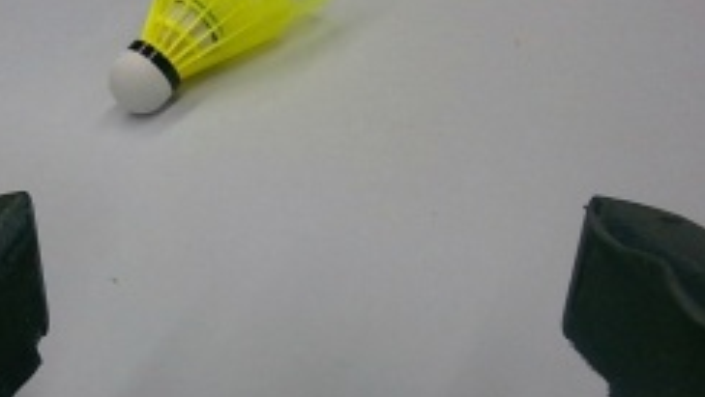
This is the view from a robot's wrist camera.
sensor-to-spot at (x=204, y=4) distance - 26.5 cm.
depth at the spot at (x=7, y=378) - 8.0 cm.
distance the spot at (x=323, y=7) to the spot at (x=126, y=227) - 16.9 cm.
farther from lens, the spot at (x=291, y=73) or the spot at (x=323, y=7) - The spot at (x=323, y=7).
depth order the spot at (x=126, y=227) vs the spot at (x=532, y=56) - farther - The spot at (x=532, y=56).
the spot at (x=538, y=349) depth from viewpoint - 16.0 cm.
